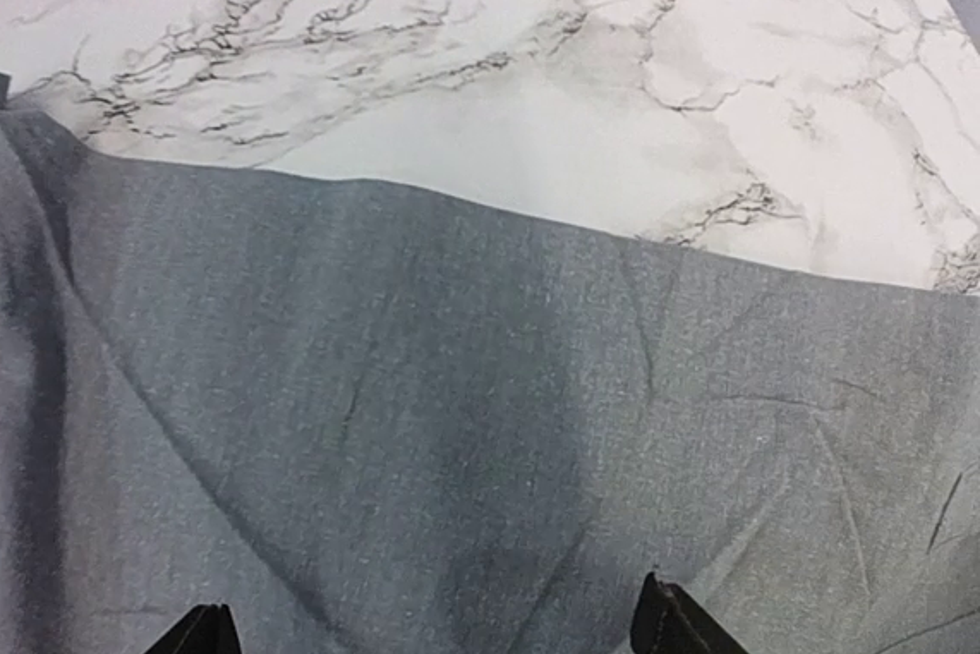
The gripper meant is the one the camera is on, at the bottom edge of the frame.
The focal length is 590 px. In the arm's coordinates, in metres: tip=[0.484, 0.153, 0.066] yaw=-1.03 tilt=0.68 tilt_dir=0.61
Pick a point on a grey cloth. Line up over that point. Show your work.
Grey cloth: pixel (409, 424)
Going straight down, the gripper lands at: (432, 583)
Error right in the image: about -0.005 m
Error up in the image: about 0.042 m
Image right, in the arm's axes = (cos(yaw), sin(yaw)) = (cos(-1.03), sin(-1.03)) = (0.515, -0.857)
Image up, in the arm's axes = (-sin(yaw), cos(yaw)) = (0.857, 0.515)
Move = error right * image right + error up * image up = -0.005 * (0.515, -0.857) + 0.042 * (0.857, 0.515) = (0.033, 0.026) m
Goal = tip + move = (0.484, 0.153) + (0.033, 0.026) = (0.517, 0.179) m
Length of the move = sqrt(0.033^2 + 0.026^2) = 0.042 m
Lined up to begin with (within 0.02 m)? 0.042 >= 0.02, so no
